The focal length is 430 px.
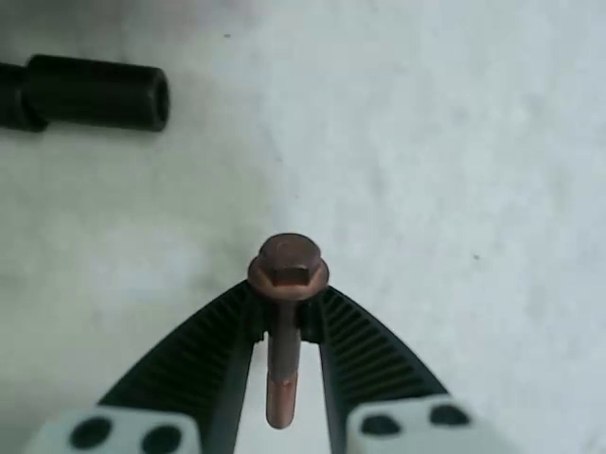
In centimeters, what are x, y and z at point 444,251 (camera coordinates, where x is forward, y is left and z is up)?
(14.7, -4.6, -0.8)

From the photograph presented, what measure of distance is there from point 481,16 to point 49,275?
6.46 inches

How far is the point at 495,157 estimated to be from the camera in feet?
0.45

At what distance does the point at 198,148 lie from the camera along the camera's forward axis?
0.449 ft

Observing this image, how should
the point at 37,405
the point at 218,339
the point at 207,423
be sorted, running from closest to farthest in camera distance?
the point at 207,423 < the point at 218,339 < the point at 37,405

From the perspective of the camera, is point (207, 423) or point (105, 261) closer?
point (207, 423)

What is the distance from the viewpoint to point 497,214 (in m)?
0.14

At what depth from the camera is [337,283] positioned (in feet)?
0.49

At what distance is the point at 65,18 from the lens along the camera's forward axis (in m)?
0.13

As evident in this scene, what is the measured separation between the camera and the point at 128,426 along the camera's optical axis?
0.243 feet

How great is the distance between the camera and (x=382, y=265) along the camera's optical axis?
14.8 cm

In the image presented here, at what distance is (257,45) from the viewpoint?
12.8 cm

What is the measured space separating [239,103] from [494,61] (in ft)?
0.26

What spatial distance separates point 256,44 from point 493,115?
76 mm

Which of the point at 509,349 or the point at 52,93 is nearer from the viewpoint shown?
the point at 52,93

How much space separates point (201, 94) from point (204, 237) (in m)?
0.05

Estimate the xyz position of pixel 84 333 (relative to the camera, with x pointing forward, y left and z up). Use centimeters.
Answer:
(15.7, 8.3, -3.9)
